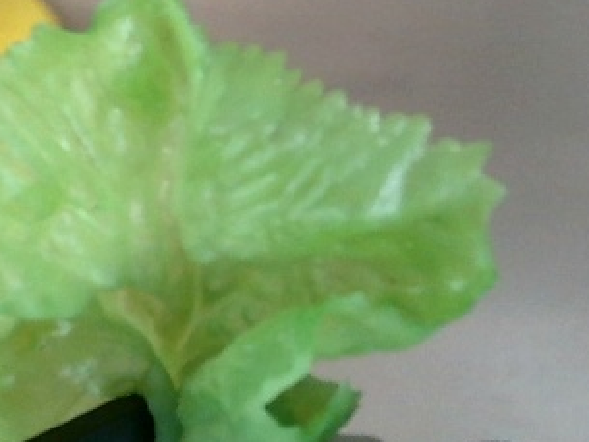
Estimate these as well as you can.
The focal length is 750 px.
Q1. The ruffled green lettuce leaf seen at (153,242) is how far from the camera in cm? Roughly is fine.
A1. 13

Q2. Is point (391,329) in front of point (464,396), as seen from the camera?
A2. yes

Q3. Point (450,394) or point (414,296), farther from camera?
A3. point (450,394)

Q4. Distance between the ruffled green lettuce leaf seen at (153,242) and point (464,396) please
(in cm) Roughly is fine.
A4. 39

